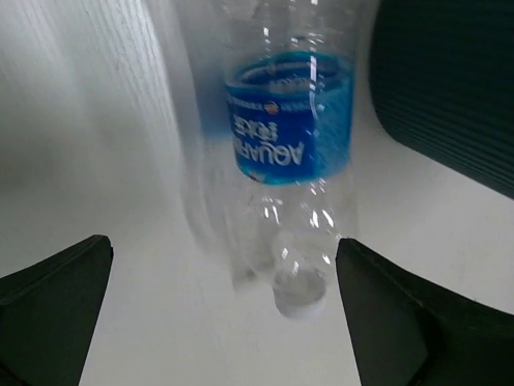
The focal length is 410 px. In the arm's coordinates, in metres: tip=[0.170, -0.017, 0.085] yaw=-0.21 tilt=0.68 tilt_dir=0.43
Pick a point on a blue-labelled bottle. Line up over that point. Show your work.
Blue-labelled bottle: at (286, 0)
Spot straight below the gripper: (148, 174)
Error right in the picture ≈ 0.046 m
Error up in the picture ≈ 0.078 m
Picture right, in the arm's axes = (cos(yaw), sin(yaw)) = (cos(-0.21), sin(-0.21)) = (0.978, -0.208)
Picture up, in the arm's axes = (-sin(yaw), cos(yaw)) = (0.208, 0.978)
Move = error right * picture right + error up * picture up = 0.046 * (0.978, -0.208) + 0.078 * (0.208, 0.978) = (0.061, 0.067) m
Target = tip + move = (0.170, -0.017) + (0.061, 0.067) = (0.231, 0.050) m
Distance to move = sqrt(0.061^2 + 0.067^2) = 0.091 m
Lined up to begin with (within 0.02 m)? 0.091 >= 0.02, so no
